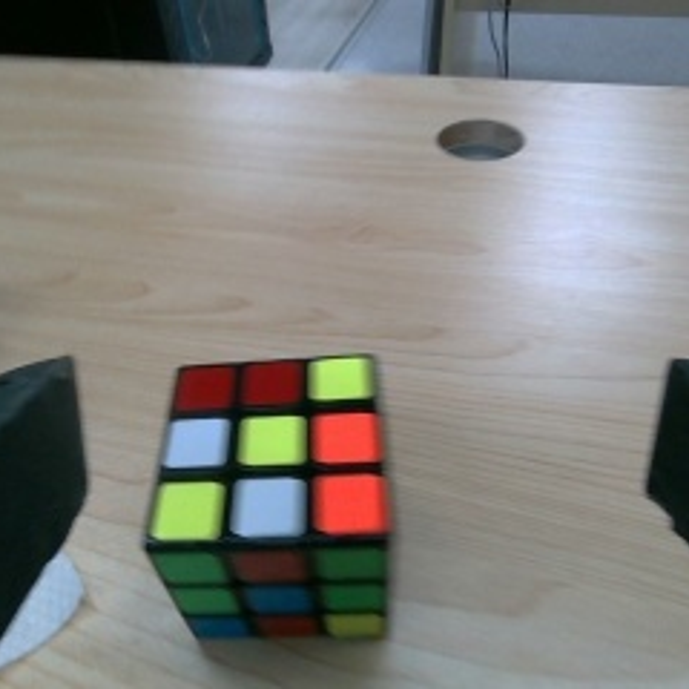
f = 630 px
gripper aperture needed for the cube at [274, 486]? In cm, please. Tell me briefly. Answer: 5 centimeters
Let me know the depth of the cube at [274, 486]. In cm, please. Tell me briefly. Answer: Estimated at 14 centimeters.
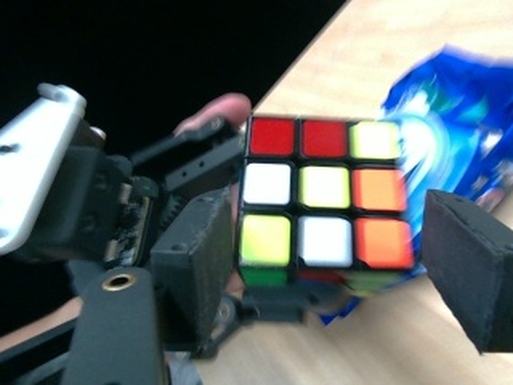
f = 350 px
Let me know the depth of the cube at [324, 202]. In cm, please. Tell me briefly. Answer: Estimated at 12 centimeters.
